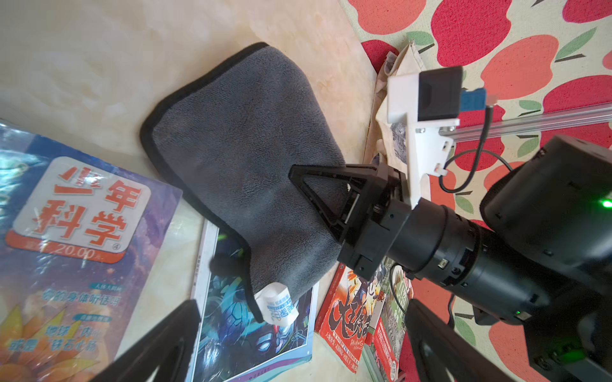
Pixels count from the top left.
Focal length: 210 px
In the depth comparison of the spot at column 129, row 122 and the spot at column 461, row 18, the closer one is the spot at column 129, row 122.
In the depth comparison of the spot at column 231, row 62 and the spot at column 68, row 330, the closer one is the spot at column 68, row 330.
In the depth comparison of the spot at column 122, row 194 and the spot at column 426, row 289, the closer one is the spot at column 122, row 194.
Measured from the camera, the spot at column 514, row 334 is 53.1 centimetres away.
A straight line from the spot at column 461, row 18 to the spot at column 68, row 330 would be 69.7 centimetres long.
